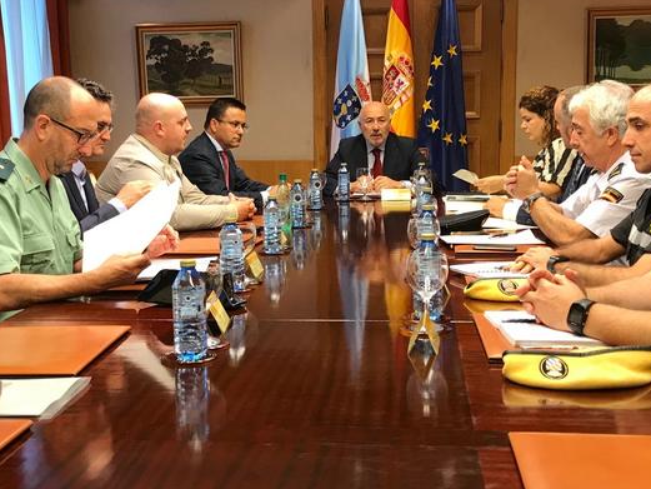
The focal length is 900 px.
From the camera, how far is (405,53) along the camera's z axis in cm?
695

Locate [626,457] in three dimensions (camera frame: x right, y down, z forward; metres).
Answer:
(0.39, 0.28, 1.19)

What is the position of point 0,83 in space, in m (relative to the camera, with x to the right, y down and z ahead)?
(-2.05, -1.02, 5.63)

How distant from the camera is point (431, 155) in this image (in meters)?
7.05

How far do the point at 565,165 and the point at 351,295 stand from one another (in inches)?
125

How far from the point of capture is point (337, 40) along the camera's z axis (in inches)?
280

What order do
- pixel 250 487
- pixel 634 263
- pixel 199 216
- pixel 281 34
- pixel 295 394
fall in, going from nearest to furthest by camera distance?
1. pixel 250 487
2. pixel 295 394
3. pixel 634 263
4. pixel 199 216
5. pixel 281 34

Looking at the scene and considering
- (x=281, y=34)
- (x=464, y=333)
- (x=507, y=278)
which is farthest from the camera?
(x=281, y=34)

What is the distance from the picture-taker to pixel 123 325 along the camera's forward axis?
6.62 ft

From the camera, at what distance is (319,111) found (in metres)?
7.14

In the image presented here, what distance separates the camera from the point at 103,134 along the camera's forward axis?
3.96m

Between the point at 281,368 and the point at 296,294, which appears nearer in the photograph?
the point at 281,368

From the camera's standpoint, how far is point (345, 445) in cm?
127

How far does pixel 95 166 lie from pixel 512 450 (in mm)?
6485

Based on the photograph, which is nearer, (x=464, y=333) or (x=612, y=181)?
(x=464, y=333)

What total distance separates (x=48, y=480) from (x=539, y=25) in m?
6.44

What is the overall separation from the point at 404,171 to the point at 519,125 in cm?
148

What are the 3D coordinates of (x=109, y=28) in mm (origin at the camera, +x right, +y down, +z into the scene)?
(-1709, -1709, 7095)

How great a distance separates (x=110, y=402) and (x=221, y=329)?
443mm

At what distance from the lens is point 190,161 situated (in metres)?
5.04

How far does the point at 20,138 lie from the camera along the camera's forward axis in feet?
9.24

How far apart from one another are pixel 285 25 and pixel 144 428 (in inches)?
237

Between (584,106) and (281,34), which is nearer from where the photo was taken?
(584,106)
